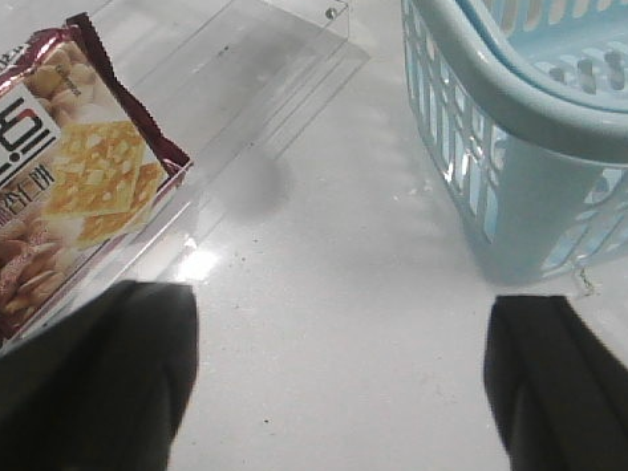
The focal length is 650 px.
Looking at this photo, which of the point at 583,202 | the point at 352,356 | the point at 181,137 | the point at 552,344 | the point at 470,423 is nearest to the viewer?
the point at 552,344

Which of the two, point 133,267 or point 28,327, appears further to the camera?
point 133,267

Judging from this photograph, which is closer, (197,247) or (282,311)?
(282,311)

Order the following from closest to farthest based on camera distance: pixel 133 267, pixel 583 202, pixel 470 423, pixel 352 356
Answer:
pixel 583 202
pixel 470 423
pixel 352 356
pixel 133 267

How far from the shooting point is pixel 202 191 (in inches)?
17.13

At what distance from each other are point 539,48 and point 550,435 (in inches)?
16.99

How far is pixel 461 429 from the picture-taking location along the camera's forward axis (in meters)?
0.345

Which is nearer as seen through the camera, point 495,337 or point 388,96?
point 495,337

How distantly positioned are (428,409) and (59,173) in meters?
0.231

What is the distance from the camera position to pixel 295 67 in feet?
1.592

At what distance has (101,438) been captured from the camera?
0.263 ft

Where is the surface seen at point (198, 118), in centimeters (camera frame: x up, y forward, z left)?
(8.4, 46.7, 8.3)

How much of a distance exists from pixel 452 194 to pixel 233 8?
24.9cm

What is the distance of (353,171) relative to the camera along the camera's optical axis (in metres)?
0.433

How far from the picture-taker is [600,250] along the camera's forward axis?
357 mm

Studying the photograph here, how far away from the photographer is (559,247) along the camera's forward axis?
0.333 meters

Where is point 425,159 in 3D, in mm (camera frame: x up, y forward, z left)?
(51, 433, -75)

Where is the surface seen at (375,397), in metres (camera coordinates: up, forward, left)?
(-0.087, 0.357, -0.033)

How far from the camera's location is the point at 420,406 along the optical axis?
0.353m

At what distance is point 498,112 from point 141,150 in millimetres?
232

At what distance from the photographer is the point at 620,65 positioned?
0.449m

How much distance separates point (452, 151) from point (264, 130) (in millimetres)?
147

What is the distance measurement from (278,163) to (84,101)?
0.135 metres
